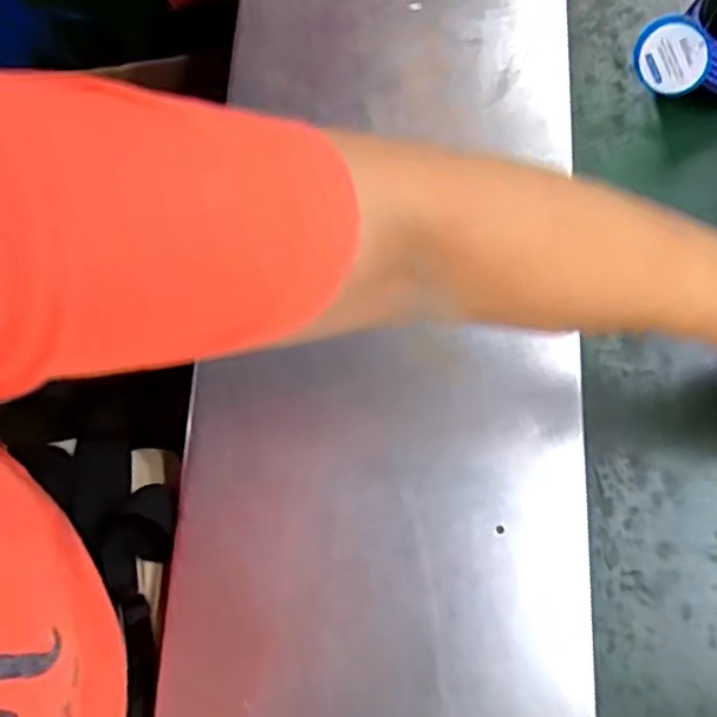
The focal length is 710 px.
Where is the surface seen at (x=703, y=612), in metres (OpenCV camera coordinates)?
(0.208, 0.151, 0.412)

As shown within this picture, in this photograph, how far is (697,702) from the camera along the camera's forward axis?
0.402 metres

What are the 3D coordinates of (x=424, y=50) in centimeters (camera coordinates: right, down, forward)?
(5.1, -22.5, 50.4)

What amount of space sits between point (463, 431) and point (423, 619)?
0.108m

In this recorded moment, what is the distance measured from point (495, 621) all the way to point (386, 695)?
2.79 inches

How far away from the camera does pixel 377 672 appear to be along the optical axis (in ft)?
1.338

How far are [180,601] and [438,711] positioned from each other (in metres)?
0.156

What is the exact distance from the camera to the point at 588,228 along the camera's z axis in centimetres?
24.4

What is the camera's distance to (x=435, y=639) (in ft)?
1.320

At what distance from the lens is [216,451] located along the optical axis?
0.443 m

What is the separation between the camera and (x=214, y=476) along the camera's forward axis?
0.441 m

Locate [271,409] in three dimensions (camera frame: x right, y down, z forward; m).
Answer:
(-0.048, 0.029, 0.446)

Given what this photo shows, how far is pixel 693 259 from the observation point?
0.830 feet

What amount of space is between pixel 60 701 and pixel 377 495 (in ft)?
0.695

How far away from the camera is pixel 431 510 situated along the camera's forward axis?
0.427m

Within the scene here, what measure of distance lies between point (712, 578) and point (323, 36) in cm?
44.8

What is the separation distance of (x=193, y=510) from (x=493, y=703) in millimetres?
199

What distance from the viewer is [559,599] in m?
0.405
